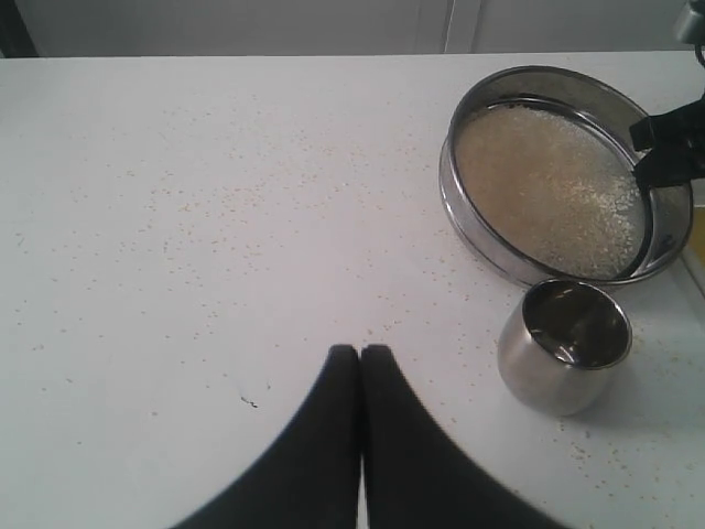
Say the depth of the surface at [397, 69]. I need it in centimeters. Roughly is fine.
Estimated at 65 cm.

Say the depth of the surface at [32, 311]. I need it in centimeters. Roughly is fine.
Estimated at 42 cm.

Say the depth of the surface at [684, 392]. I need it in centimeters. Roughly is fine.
Estimated at 39 cm.

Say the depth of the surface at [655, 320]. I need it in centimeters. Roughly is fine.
Estimated at 43 cm.

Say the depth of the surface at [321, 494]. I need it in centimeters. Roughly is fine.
Estimated at 7 cm.

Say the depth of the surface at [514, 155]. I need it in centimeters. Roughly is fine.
Estimated at 52 cm.

